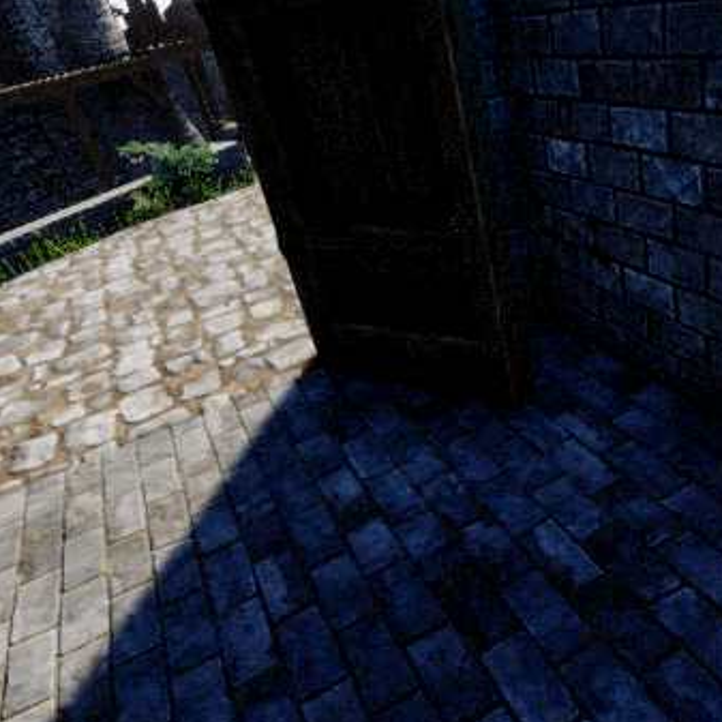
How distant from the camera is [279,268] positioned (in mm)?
6327

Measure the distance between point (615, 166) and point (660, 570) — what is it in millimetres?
1736

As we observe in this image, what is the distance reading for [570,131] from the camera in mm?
3139

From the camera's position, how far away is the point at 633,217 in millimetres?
2928

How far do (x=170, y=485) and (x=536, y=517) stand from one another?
1.91 metres

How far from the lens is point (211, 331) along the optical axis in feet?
17.8

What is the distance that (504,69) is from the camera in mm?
3495

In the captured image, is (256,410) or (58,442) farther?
(58,442)

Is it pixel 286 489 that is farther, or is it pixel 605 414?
pixel 286 489

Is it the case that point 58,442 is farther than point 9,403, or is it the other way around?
point 9,403

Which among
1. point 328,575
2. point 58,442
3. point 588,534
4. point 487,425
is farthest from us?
point 58,442

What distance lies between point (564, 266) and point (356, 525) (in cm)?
181

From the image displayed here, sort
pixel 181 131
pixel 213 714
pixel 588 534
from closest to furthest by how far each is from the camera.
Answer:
pixel 213 714 < pixel 588 534 < pixel 181 131

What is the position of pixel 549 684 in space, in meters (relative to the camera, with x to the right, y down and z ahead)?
(0.59, 1.01, 2.07)

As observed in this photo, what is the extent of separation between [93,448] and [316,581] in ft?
6.72

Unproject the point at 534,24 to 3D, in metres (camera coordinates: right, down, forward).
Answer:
(0.82, -1.57, 3.10)

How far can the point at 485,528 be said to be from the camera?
2.73 metres

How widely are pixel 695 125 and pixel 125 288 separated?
567 cm

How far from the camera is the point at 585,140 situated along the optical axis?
120 inches

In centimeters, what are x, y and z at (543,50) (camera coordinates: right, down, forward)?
(87, -146, 311)

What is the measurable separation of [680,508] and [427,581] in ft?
3.33

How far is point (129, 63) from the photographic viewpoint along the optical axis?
23464mm

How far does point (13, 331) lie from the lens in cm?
660
